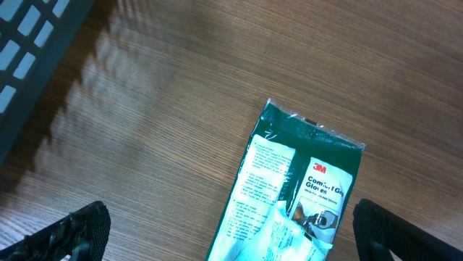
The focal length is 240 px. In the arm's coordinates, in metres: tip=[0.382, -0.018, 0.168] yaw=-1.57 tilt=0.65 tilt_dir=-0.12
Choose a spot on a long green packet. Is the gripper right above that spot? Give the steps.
Long green packet: at (298, 170)
Spot straight below the gripper: (217, 189)
Error right in the image ≈ 0.092 m
Error up in the image ≈ 0.023 m
Image right, in the arm's axes = (cos(yaw), sin(yaw)) = (cos(-1.57), sin(-1.57)) = (0.001, -1.000)
Image up, in the arm's axes = (-sin(yaw), cos(yaw)) = (1.000, 0.001)
Move = error right × image right + error up × image up = 0.092 × (0.001, -1.000) + 0.023 × (1.000, 0.001) = (0.023, -0.092) m
Target = tip + move = (0.382, -0.018) + (0.023, -0.092) = (0.405, -0.110) m
Length of the move = √(0.023² + (-0.092)²) = 0.095 m
Lined up (within 0.02 m)? 0.095 ≥ 0.02, so no
